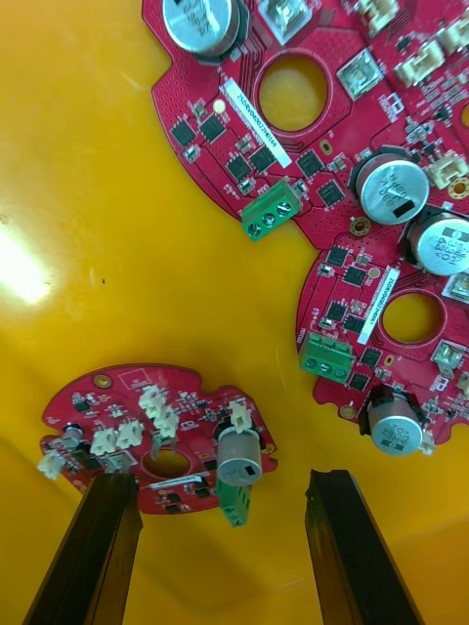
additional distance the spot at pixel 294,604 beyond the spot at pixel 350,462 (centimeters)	2.6
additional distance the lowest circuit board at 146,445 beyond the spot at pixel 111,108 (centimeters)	3.8
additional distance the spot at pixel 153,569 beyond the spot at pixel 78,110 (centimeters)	8.4
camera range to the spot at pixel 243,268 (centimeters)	13.1
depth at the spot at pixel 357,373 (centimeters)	13.7
